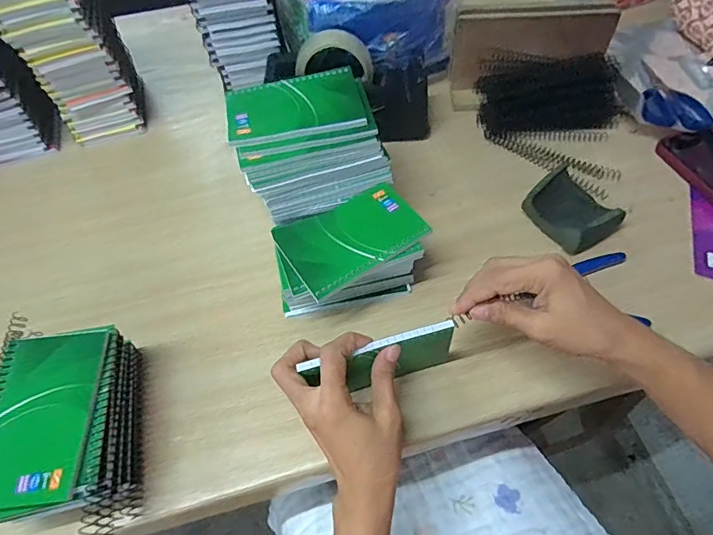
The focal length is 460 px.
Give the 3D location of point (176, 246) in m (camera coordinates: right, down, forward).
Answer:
(-0.217, -0.026, 0.560)

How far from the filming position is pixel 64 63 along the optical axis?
576 mm

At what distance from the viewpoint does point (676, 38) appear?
727mm

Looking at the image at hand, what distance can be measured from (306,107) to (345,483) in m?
0.337

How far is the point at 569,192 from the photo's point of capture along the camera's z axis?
52.4cm

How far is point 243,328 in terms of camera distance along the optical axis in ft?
1.569

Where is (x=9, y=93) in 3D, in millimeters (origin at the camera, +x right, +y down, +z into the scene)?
(-435, -218, 584)

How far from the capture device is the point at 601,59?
596 mm

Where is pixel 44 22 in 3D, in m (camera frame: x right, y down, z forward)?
(-0.359, -0.283, 0.536)

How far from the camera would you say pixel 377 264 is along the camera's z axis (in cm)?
42.9

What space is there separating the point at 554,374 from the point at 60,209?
2.057 ft

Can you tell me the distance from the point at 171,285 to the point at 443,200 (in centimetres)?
33.1

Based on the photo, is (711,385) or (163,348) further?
(163,348)

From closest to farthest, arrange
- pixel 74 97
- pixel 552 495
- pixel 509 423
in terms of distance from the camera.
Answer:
pixel 509 423
pixel 552 495
pixel 74 97

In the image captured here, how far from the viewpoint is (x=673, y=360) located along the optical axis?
0.328 metres

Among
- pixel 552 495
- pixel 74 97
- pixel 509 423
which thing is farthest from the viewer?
pixel 74 97

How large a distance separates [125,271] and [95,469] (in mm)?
256

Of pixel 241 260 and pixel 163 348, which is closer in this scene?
pixel 163 348

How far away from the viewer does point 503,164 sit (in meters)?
0.583

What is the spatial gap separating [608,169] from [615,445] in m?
0.994

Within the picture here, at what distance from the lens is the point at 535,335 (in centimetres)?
34.5

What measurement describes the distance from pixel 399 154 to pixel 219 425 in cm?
38.3

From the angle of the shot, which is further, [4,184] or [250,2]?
[4,184]
